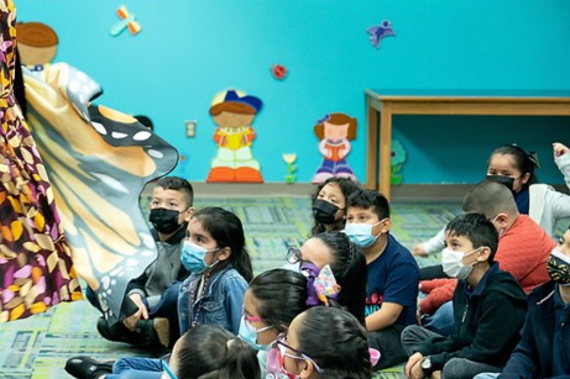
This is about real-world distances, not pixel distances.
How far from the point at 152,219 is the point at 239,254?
59 cm

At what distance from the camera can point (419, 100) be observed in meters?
7.90

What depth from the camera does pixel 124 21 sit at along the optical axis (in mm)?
8444

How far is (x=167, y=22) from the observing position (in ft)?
27.8

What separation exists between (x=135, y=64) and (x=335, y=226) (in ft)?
12.3

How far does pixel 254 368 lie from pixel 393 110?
5396mm

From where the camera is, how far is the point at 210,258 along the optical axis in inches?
171

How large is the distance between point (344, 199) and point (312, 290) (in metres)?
1.17

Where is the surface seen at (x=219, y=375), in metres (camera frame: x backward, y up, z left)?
(-2.57, -0.37, 0.13)

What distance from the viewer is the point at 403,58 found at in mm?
8584

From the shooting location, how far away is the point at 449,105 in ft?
26.0

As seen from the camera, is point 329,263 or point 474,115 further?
point 474,115

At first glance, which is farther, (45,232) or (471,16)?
(471,16)

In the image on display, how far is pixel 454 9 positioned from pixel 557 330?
192 inches

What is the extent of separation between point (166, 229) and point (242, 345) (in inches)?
90.2

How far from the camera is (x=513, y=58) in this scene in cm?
861

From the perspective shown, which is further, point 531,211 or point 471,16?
point 471,16

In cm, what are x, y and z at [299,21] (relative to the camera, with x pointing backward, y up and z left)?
(-852, 111, -10)

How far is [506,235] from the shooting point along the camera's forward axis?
15.3 feet

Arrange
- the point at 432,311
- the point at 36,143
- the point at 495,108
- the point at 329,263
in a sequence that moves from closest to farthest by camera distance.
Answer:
the point at 36,143, the point at 329,263, the point at 432,311, the point at 495,108

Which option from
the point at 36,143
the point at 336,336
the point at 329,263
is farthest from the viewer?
the point at 329,263

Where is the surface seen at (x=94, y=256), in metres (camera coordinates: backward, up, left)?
(-3.43, -0.18, 0.51)

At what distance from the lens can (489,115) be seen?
8417mm
